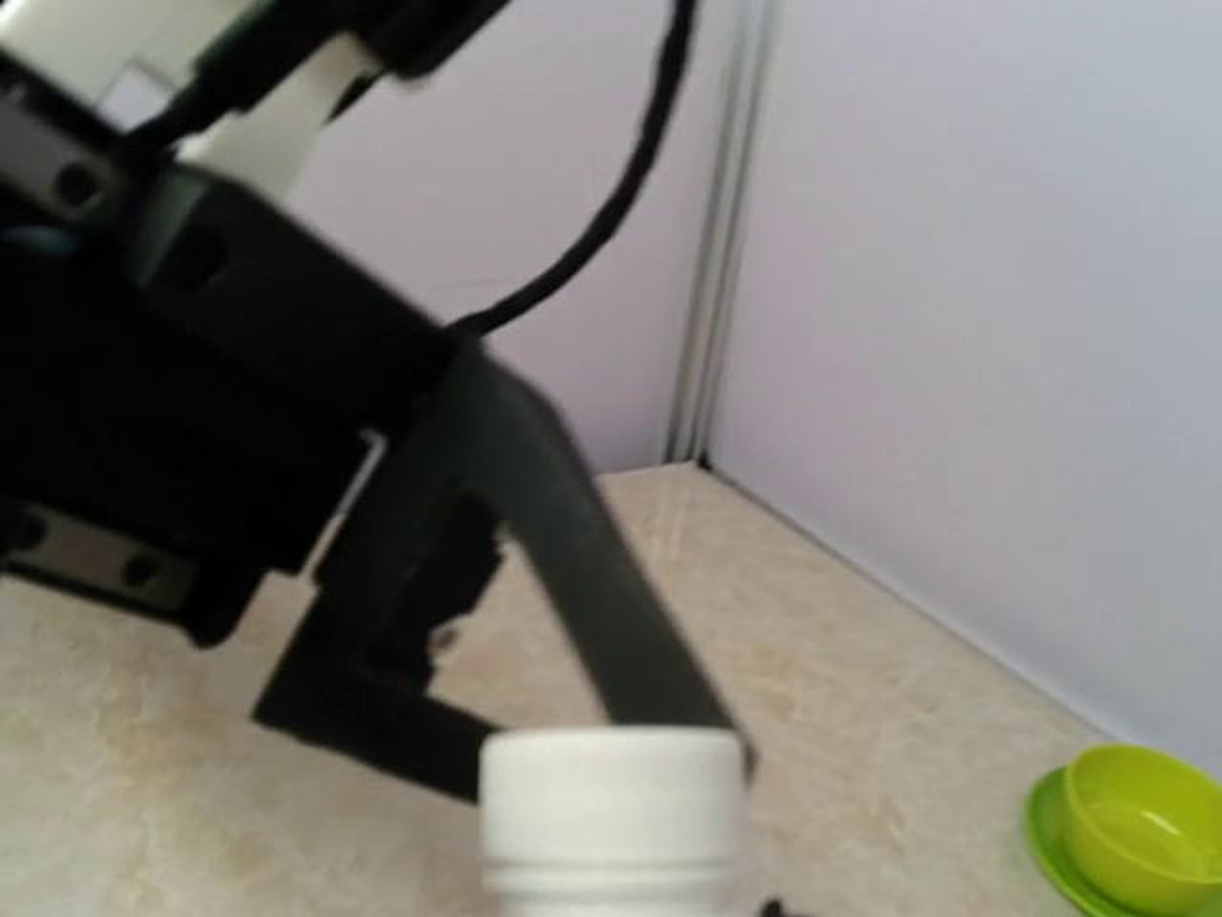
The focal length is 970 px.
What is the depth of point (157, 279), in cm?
11.1
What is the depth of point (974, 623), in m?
0.760
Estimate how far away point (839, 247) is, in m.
0.832
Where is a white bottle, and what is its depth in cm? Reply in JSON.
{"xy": [608, 822], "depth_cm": 7.8}
